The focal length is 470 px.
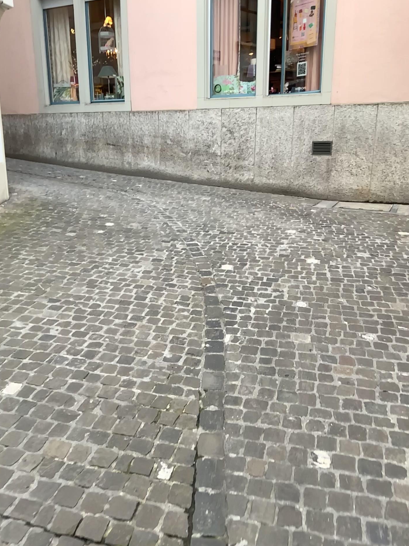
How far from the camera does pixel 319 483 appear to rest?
5.96ft

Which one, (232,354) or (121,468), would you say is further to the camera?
(232,354)

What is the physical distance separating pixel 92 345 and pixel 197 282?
1192mm

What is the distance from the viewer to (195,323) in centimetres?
312

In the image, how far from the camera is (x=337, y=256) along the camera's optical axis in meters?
4.23

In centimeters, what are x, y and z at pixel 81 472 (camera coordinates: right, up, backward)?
(-49, -80, -188)

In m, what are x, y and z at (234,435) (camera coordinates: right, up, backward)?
(0.13, -0.73, -2.10)

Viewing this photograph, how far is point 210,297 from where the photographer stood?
11.5ft

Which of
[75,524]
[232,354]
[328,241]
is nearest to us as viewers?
[75,524]

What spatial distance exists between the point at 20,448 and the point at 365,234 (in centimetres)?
387

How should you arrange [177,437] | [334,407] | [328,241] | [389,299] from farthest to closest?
1. [328,241]
2. [389,299]
3. [334,407]
4. [177,437]

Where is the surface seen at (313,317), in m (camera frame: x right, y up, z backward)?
(0.74, -0.30, -3.16)

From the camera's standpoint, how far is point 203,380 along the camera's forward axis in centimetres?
249

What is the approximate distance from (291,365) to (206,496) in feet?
3.34

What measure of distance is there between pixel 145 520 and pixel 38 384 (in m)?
1.03

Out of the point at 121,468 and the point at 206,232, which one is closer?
the point at 121,468

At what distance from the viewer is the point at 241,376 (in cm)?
253

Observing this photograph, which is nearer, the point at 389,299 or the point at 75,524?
the point at 75,524

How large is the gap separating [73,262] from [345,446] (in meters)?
2.86

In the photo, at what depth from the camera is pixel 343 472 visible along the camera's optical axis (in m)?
1.87

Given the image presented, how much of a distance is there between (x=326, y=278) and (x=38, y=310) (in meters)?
2.22

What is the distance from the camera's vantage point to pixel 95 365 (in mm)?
2607

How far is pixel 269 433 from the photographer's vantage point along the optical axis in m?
2.11
